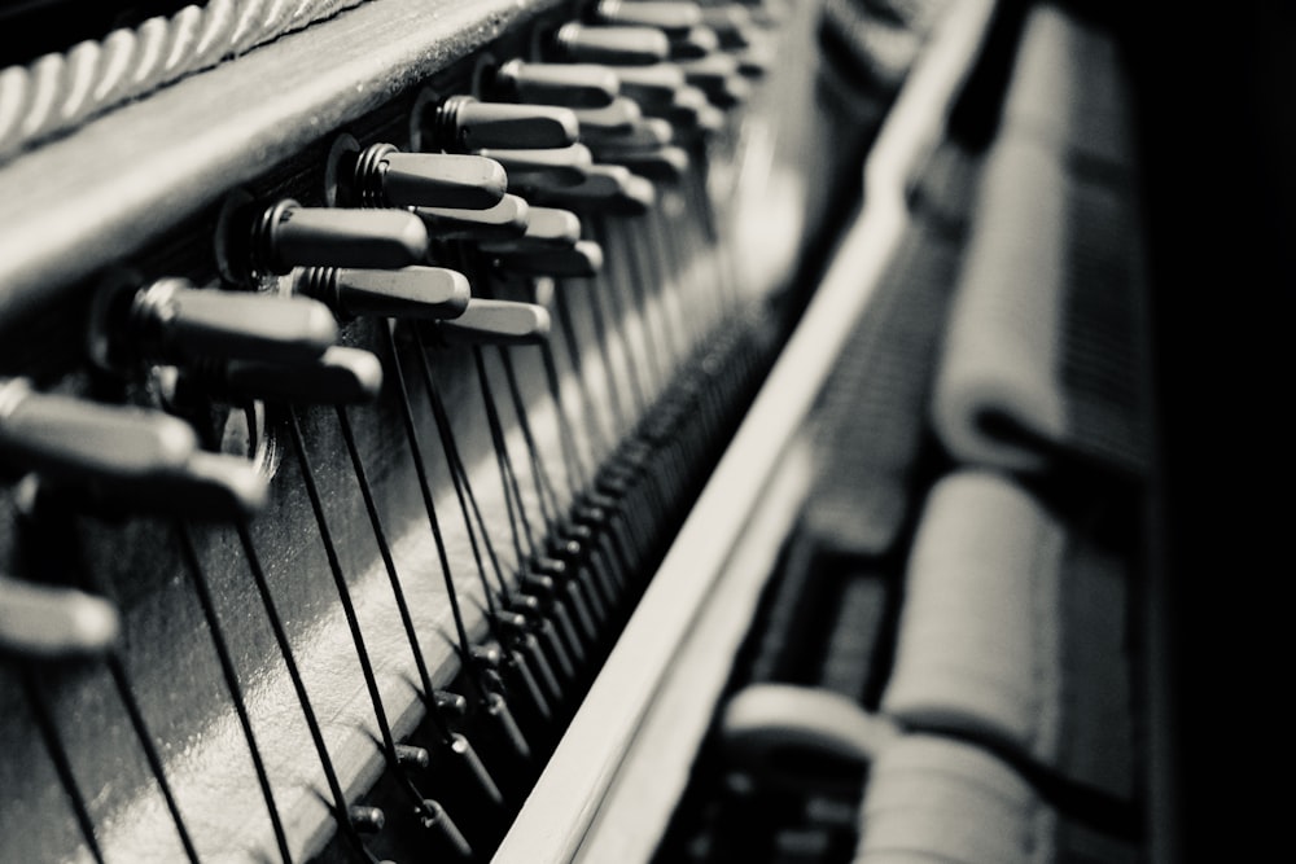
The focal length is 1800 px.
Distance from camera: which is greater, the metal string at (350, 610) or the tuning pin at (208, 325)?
The metal string

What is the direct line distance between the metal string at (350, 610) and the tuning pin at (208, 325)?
Approximately 82 mm

